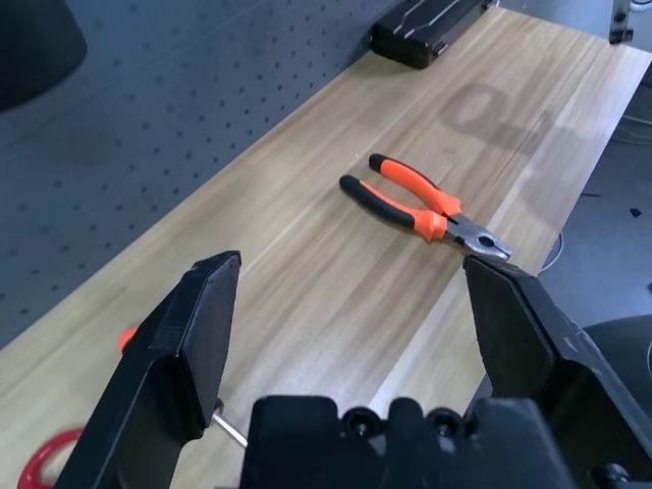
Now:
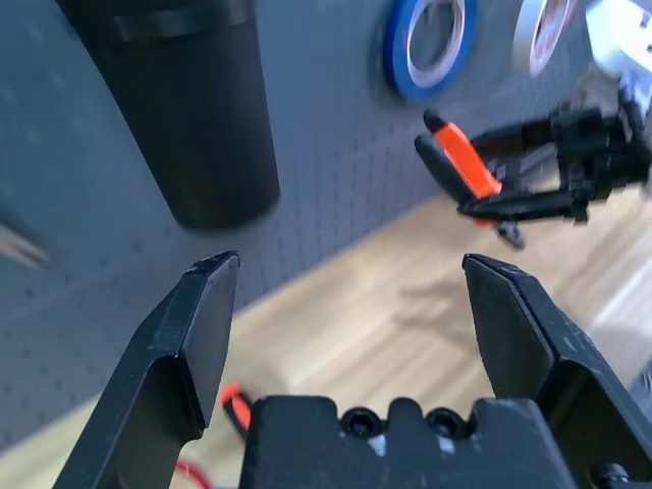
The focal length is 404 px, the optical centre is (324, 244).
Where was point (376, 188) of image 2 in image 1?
[266, 65]
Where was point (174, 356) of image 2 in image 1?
on the gripper
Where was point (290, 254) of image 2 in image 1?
[175, 160]
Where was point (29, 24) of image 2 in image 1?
out of view
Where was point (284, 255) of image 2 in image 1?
[167, 162]
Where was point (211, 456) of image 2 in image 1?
hidden
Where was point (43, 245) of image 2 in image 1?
out of view
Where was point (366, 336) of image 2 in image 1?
[284, 240]
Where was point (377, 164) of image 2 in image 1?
[260, 30]
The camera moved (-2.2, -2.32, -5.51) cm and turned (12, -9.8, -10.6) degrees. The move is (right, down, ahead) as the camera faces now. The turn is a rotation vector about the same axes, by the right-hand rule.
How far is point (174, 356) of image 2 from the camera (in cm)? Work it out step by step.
Match in image 1: it moves with the camera, so can't triangulate
Depth by eye ≈ 8.1 cm
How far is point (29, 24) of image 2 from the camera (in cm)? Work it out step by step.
Match in image 1: out of view, so can't triangulate
Depth by eye ≈ 19.7 cm
